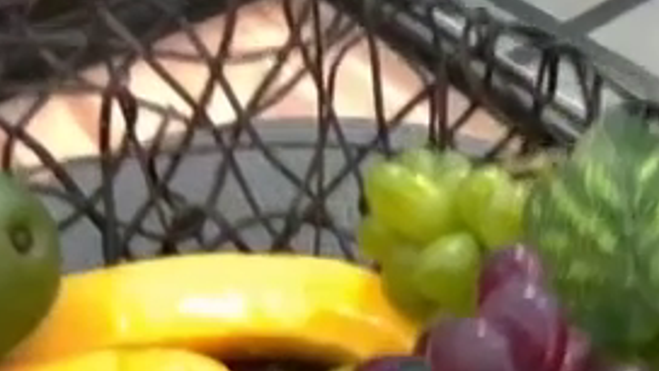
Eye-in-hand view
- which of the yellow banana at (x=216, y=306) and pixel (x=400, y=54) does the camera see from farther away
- Pixel (x=400, y=54) is deeper.
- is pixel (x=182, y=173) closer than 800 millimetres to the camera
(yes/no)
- yes
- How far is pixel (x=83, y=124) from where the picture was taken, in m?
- About 0.399 metres from the camera.
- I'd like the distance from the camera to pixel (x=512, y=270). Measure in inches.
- It's roughly 5.6 inches from the lens.
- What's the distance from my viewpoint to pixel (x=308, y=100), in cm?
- The camera is 39.6 centimetres from pixel (x=308, y=100).
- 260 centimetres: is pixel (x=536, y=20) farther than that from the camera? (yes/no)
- no
